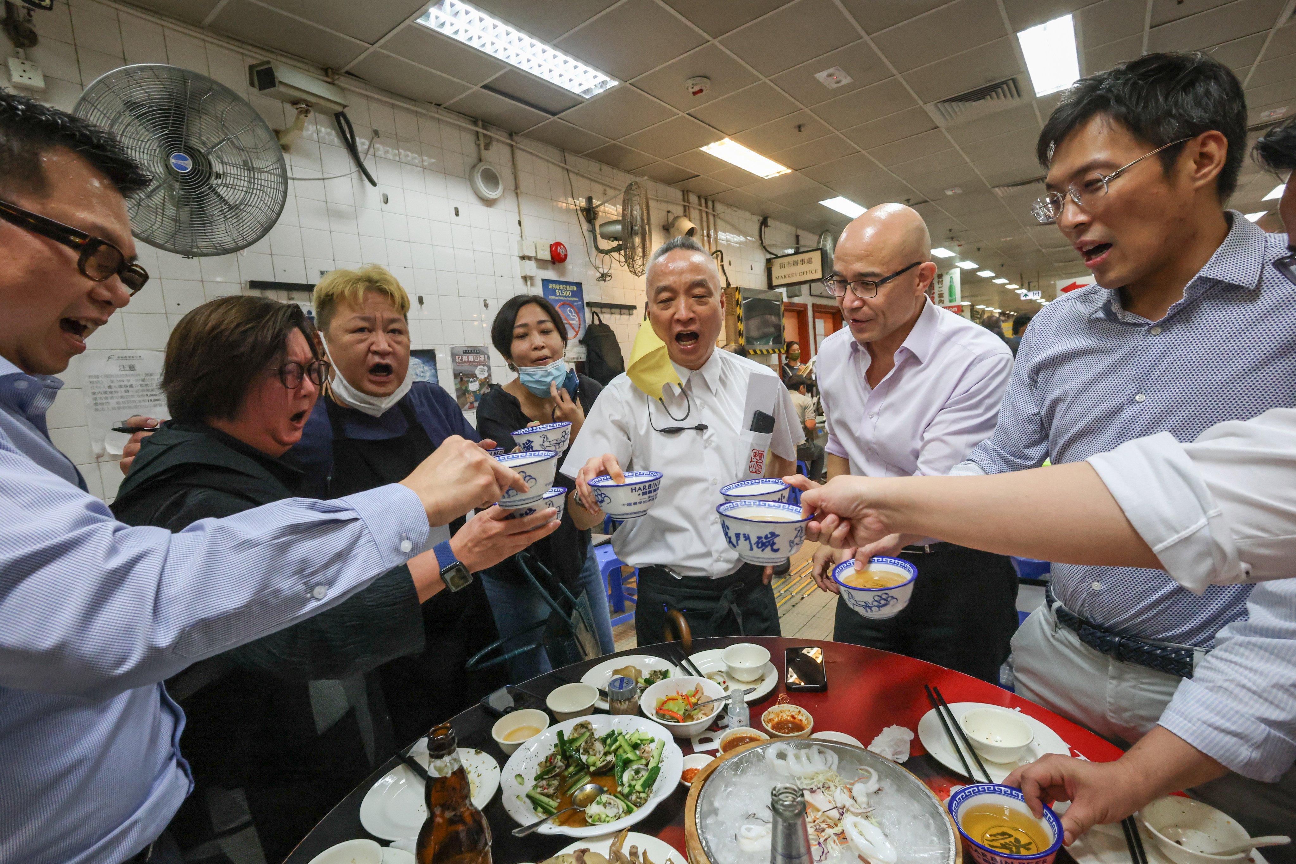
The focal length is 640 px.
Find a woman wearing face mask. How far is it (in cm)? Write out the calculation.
Location: (519, 411)
Edge pixels: (529, 295), (547, 668)
Apparent size = sqrt((547 - 529)^2 + (668 - 295)^2) = 373 px
Actual size: about 107.0 cm
Depth = focal length * actual size / apparent size = 640 * 107.0 / 373 = 183.6 cm
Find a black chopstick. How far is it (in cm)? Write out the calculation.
Location: (962, 736)
Edge pixels: (933, 686), (990, 782)
Apparent size = sqrt((990 - 933)^2 + (782 - 686)^2) = 112 px
Actual size: about 14.5 cm
Depth = focal length * actual size / apparent size = 640 * 14.5 / 112 = 82.9 cm
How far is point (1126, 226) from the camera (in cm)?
87.6
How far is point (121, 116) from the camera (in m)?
1.490
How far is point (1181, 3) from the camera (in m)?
2.350
